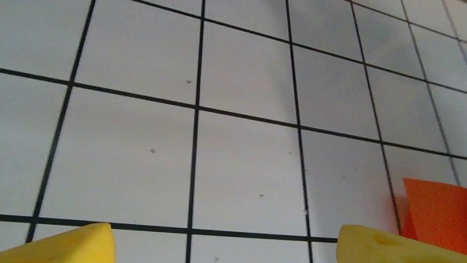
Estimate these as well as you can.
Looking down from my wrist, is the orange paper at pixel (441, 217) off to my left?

nope

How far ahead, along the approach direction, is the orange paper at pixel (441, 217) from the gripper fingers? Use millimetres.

153

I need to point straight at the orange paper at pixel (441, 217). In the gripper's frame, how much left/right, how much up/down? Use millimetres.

right by 203, down by 132

